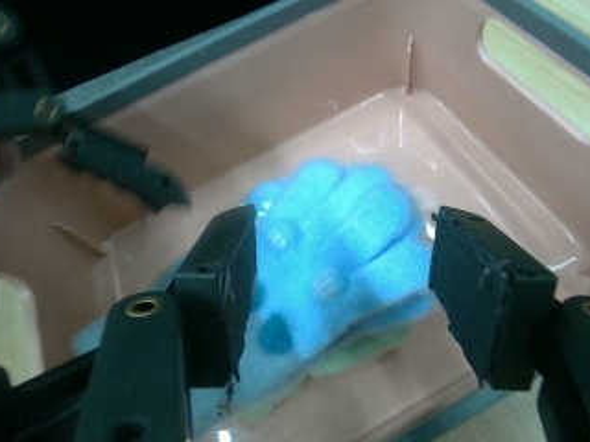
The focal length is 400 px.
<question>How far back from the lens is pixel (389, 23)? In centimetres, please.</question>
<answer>22.9cm</answer>
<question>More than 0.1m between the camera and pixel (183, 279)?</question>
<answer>no</answer>
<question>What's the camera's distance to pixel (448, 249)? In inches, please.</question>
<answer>3.7in</answer>
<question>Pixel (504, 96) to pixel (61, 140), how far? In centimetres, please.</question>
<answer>22.3cm</answer>
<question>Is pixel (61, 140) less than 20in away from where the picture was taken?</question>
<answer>yes</answer>
